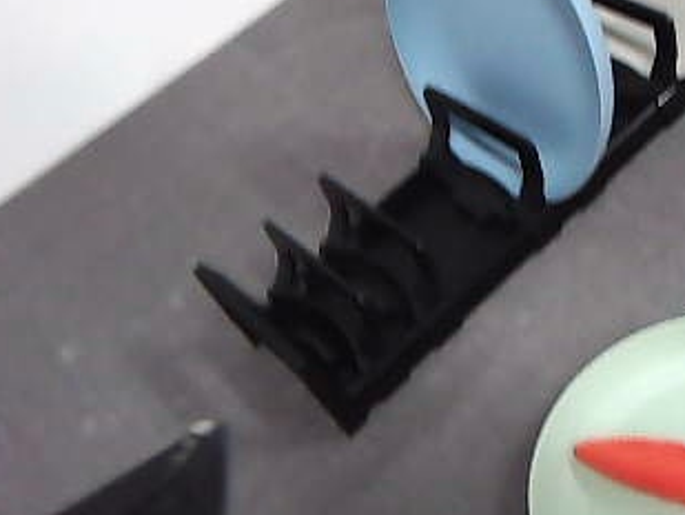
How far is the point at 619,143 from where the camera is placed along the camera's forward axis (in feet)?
2.132

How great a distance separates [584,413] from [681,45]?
0.271 meters

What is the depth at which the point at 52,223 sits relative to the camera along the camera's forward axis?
845 mm

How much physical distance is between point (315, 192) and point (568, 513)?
1.082 ft

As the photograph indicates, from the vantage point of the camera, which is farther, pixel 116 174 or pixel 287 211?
pixel 116 174

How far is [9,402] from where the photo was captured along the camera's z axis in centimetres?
73.7

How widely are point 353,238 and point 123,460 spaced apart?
20.2cm

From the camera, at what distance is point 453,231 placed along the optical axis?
0.673 metres

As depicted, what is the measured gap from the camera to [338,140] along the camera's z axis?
0.786 m

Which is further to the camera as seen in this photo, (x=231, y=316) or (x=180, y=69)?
(x=180, y=69)

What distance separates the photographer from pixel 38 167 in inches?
35.05

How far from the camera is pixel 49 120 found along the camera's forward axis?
34.45 inches

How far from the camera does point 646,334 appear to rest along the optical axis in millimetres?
554

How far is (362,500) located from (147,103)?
1.497ft

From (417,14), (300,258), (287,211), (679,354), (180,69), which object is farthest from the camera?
(180,69)

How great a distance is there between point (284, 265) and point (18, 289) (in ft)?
0.805

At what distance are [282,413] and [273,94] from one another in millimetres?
312

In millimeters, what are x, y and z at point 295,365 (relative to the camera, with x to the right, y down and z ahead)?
(-25, 59, 559)

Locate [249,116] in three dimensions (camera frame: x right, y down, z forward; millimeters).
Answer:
(-75, -115, 843)

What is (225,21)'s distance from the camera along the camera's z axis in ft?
3.014

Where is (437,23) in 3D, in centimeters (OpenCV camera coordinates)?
(6.3, -15.5, 66.3)

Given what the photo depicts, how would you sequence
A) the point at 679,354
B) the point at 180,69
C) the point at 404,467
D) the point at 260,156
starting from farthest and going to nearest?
the point at 180,69 > the point at 260,156 > the point at 404,467 > the point at 679,354

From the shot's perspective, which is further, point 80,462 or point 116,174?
point 116,174
